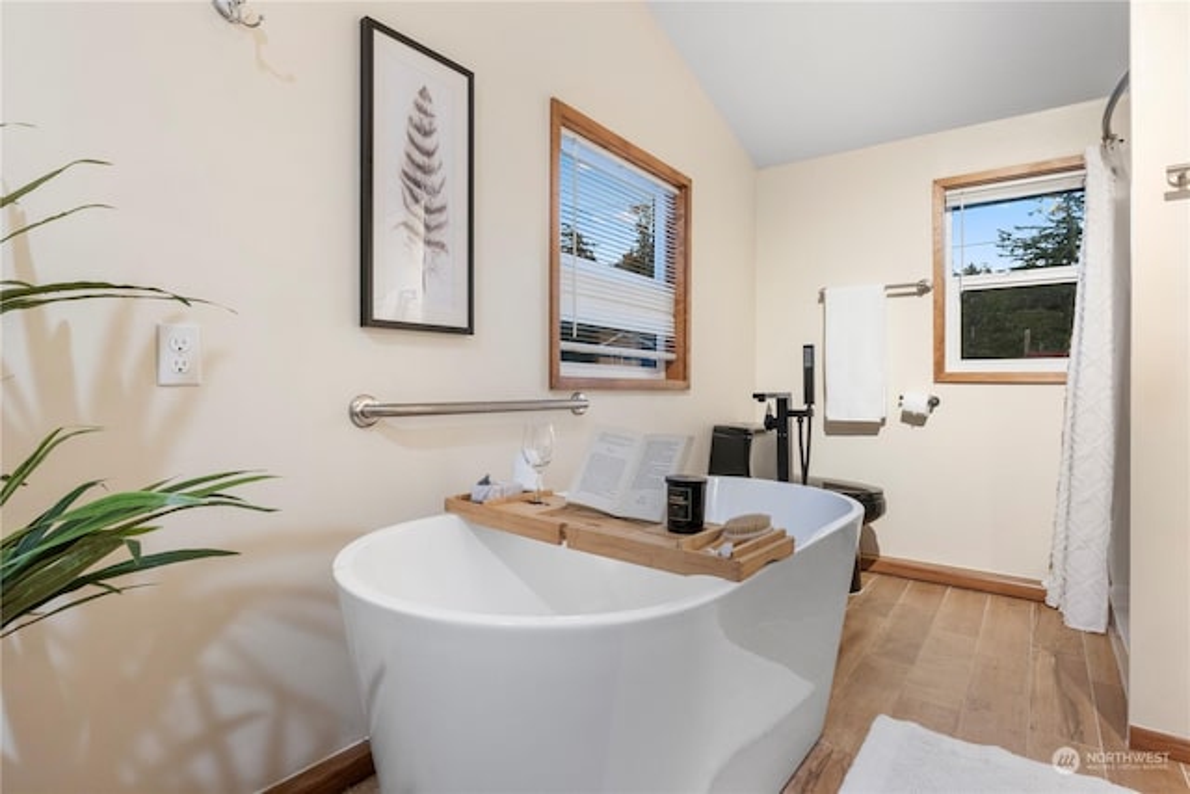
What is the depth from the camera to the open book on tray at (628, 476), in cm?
142.5
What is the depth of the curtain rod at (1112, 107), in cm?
216.8
